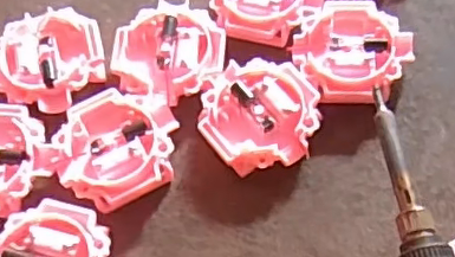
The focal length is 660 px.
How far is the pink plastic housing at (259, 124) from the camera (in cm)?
30.5
